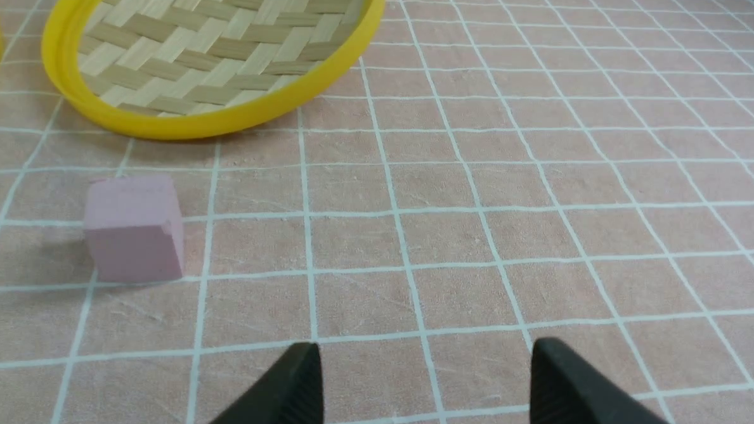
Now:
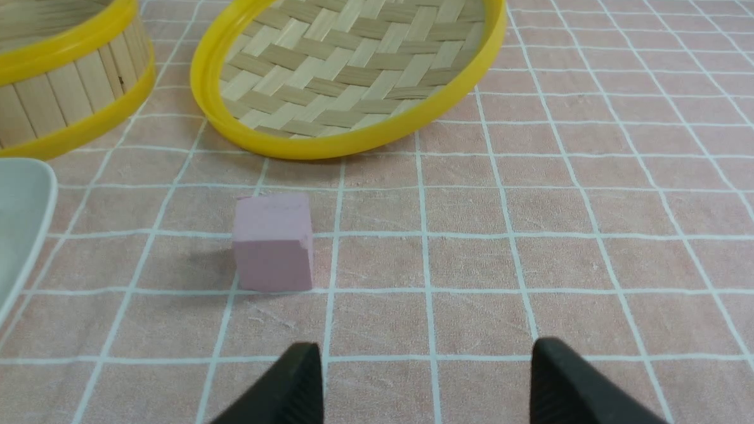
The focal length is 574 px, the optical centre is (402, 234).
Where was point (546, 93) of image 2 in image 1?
[431, 68]
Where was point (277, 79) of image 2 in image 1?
[143, 52]
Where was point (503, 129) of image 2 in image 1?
[388, 104]
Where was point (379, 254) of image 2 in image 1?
[258, 237]
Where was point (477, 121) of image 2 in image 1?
[363, 96]
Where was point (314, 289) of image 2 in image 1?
[184, 278]
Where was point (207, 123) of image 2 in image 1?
[64, 101]
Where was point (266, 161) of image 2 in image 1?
[130, 142]
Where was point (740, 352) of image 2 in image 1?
[610, 315]
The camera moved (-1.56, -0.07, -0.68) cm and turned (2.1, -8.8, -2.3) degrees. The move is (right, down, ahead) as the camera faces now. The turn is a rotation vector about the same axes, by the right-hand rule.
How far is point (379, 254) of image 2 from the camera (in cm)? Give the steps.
Match in image 1: (258, 237)
Lens distortion: small
Without the rotation = (258, 237) rotated by (-2.1, 8.8, 2.3) degrees = (348, 254)
Shift in x = 348 - 379 = -31 px
Pixels from centre = 348 - 402 = -54 px
Depth = (focal length * move right - pixels from centre * move ahead) / shift = (574 * (-1.56) - (-54) * (-0.68)) / (-31) = (-895.44 - 36.72) / (-31) = -932.16 / (-31) = 30.1 cm
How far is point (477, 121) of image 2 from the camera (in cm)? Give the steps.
Match in image 1: (363, 96)
Lens distortion: small
Without the rotation = (363, 96) rotated by (-2.1, 8.8, 2.3) degrees = (456, 118)
Shift in x = 456 - 477 = -21 px
Pixels from centre = 456 - 402 = 54 px
Depth = (focal length * move right - pixels from centre * move ahead) / shift = (574 * (-1.56) - 54 * (-0.68)) / (-21) = (-895.44 - (-36.72)) / (-21) = -858.72 / (-21) = 40.9 cm
